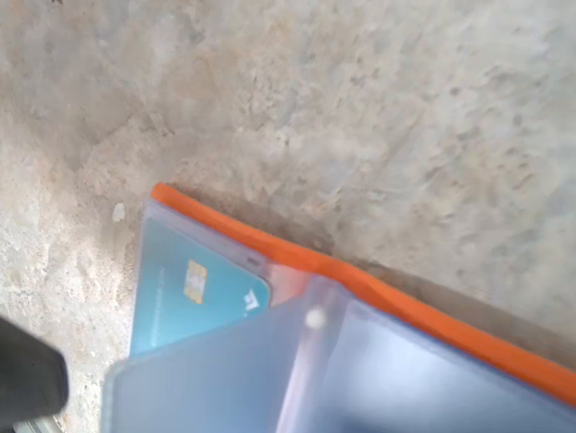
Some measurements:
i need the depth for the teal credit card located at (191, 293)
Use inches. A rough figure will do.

From the viewpoint of this photo, the teal credit card located at (191, 293) is 5 in away.

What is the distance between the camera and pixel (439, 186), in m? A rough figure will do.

Along the camera's viewing axis, pixel (439, 186) is 0.10 m out.

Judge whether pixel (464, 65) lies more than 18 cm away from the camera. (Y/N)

N

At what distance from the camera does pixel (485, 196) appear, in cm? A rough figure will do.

Pixel (485, 196) sits 9 cm from the camera.

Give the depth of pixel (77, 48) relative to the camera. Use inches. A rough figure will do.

Pixel (77, 48) is at a depth of 7 in.

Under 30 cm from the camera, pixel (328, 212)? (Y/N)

Y

